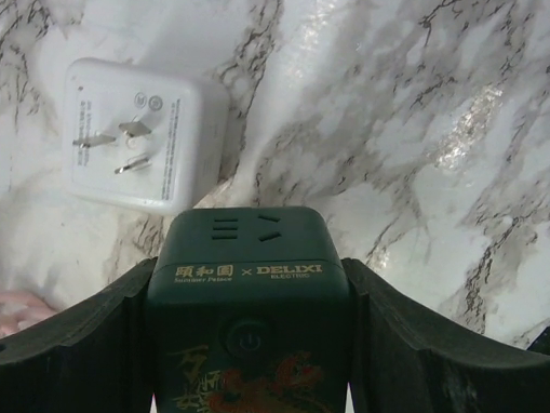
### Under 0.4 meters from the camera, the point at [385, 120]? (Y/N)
Y

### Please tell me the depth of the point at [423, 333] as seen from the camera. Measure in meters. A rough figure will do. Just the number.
0.08

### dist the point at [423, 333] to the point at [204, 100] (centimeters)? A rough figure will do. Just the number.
12

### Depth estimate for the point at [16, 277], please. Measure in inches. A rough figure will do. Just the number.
10

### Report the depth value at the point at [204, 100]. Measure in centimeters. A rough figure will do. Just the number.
16

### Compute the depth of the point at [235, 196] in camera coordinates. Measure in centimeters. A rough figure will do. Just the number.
23

